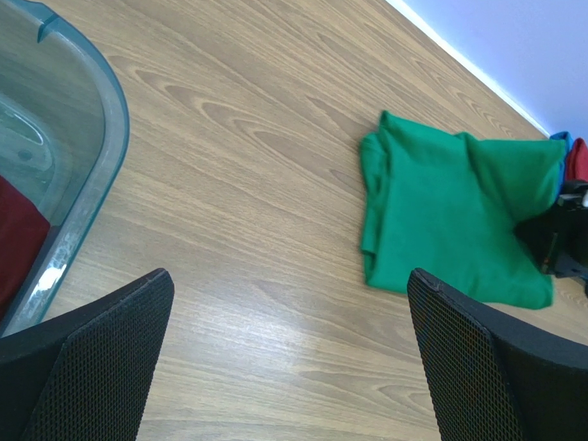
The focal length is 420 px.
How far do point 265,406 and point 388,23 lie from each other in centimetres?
52.4

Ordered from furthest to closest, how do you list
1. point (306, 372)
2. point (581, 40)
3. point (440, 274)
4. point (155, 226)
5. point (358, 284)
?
point (581, 40)
point (440, 274)
point (358, 284)
point (306, 372)
point (155, 226)

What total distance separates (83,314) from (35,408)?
0.094ft

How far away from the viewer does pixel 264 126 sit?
1.418 ft

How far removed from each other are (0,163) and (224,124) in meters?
0.185

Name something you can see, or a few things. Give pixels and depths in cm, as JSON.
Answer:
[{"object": "translucent bluish tub", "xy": [100, 106], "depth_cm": 27.2}]

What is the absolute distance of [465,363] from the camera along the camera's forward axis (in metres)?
0.096

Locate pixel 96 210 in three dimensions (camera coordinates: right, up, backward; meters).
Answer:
(-0.120, 0.006, -0.257)

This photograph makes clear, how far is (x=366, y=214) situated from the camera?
1.556 feet

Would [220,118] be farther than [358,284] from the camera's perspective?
No

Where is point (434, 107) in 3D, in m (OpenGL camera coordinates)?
(0.204, 0.164, -0.599)

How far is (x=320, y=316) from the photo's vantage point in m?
0.413

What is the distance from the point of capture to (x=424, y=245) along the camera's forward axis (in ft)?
1.615

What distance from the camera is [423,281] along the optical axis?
0.131m

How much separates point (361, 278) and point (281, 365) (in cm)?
13.2

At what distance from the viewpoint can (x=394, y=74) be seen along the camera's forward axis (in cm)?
56.7

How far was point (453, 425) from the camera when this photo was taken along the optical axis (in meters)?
0.104

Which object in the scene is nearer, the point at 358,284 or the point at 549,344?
the point at 549,344
